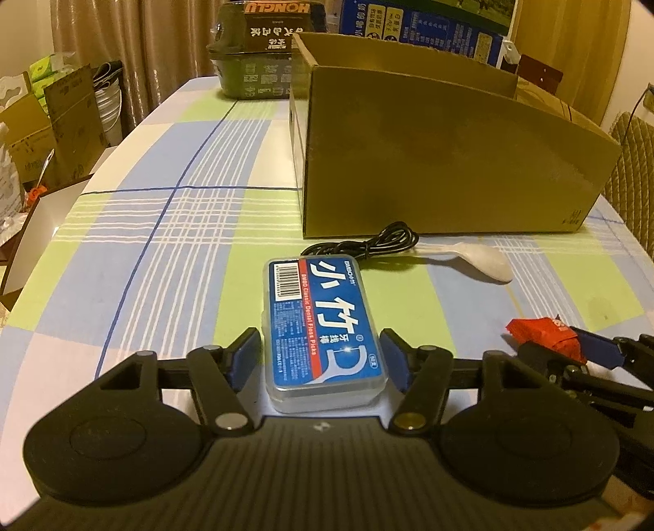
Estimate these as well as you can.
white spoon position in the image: (478, 261)
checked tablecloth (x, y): (183, 229)
